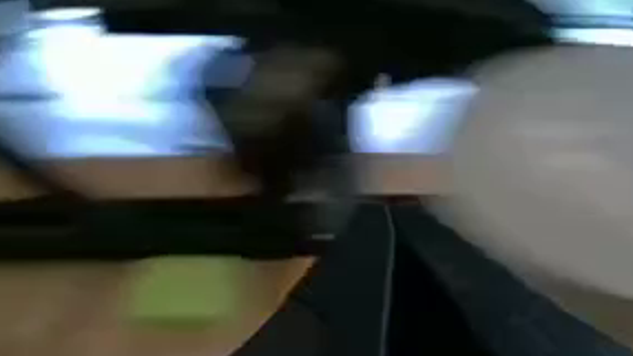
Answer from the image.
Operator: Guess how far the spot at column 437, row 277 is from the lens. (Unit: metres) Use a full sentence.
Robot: The spot at column 437, row 277 has a depth from the camera of 0.080 metres.
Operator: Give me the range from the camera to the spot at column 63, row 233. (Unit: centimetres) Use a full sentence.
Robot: Relative to the camera, the spot at column 63, row 233 sits at a depth of 63.2 centimetres.
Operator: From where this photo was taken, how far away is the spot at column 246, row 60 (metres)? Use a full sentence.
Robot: The spot at column 246, row 60 appears at a camera distance of 0.252 metres.
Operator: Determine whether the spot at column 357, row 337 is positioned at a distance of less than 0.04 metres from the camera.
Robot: no
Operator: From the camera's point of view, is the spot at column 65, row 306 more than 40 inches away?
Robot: no
